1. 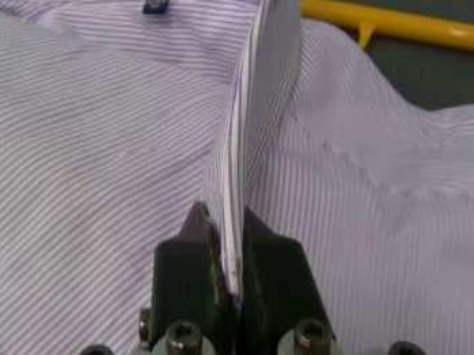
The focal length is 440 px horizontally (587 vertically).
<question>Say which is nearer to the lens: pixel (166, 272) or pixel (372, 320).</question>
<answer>pixel (166, 272)</answer>
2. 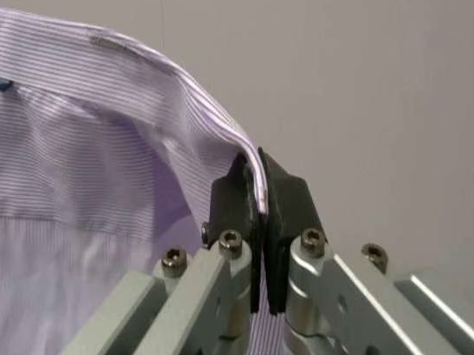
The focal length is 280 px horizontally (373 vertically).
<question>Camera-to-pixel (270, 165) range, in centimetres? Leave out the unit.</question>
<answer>12.9</answer>
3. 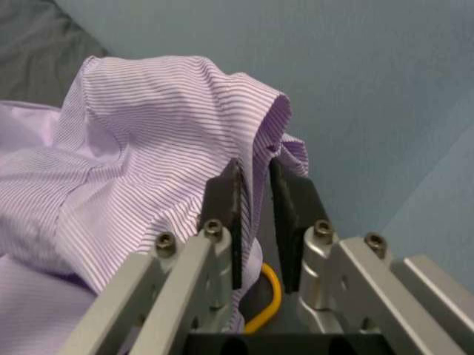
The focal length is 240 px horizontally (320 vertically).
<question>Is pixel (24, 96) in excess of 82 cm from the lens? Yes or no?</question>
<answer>no</answer>
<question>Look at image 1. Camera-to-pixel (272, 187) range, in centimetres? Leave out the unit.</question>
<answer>18.0</answer>
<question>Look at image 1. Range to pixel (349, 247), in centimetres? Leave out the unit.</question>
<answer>17.6</answer>
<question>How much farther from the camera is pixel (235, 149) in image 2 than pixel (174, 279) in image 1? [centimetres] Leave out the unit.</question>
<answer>3.1</answer>
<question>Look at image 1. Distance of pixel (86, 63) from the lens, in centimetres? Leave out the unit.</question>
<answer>19.6</answer>
